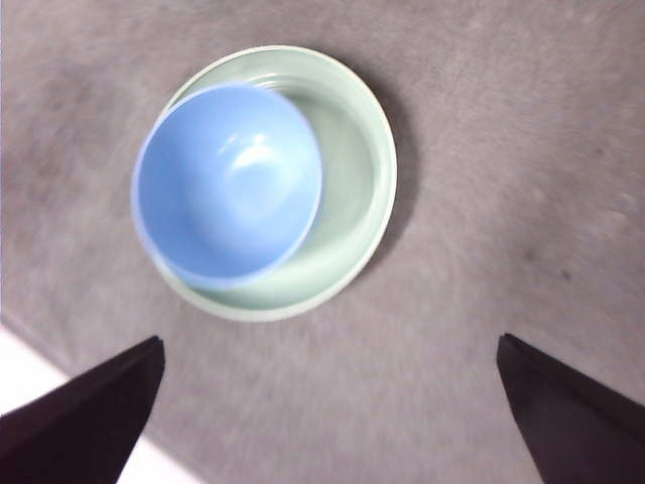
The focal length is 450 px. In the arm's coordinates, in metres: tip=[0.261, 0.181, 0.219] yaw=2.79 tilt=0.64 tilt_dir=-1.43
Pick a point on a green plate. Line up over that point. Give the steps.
Green plate: pixel (348, 120)
Spot straight below the gripper: (426, 337)
Error right in the picture ≈ -0.047 m
Error up in the picture ≈ 0.151 m
Picture right, in the arm's axes = (cos(yaw), sin(yaw)) = (cos(2.79), sin(2.79)) = (-0.939, 0.344)
Picture up, in the arm's axes = (-sin(yaw), cos(yaw)) = (-0.344, -0.939)
Move = error right * picture right + error up * picture up = -0.047 * (-0.939, 0.344) + 0.151 * (-0.344, -0.939) = (-0.008, -0.158) m
Target = tip + move = (0.261, 0.181) + (-0.008, -0.158) = (0.253, 0.023) m
Length of the move = sqrt((-0.008)^2 + (-0.158)^2) = 0.158 m
Lined up already (within 0.02 m)? 0.158 >= 0.02, so no
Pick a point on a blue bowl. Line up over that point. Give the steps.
Blue bowl: pixel (227, 182)
Spot straight below the gripper: (426, 337)
Error right in the picture ≈ -0.143 m
Error up in the picture ≈ 0.114 m
Picture right, in the arm's axes = (cos(yaw), sin(yaw)) = (cos(2.79), sin(2.79)) = (-0.939, 0.344)
Picture up, in the arm's axes = (-sin(yaw), cos(yaw)) = (-0.344, -0.939)
Move = error right * picture right + error up * picture up = -0.143 * (-0.939, 0.344) + 0.114 * (-0.344, -0.939) = (0.095, -0.156) m
Target = tip + move = (0.261, 0.181) + (0.095, -0.156) = (0.356, 0.025) m
Length of the move = sqrt(0.095^2 + (-0.156)^2) = 0.183 m
Lined up already (within 0.02 m)? 0.183 >= 0.02, so no
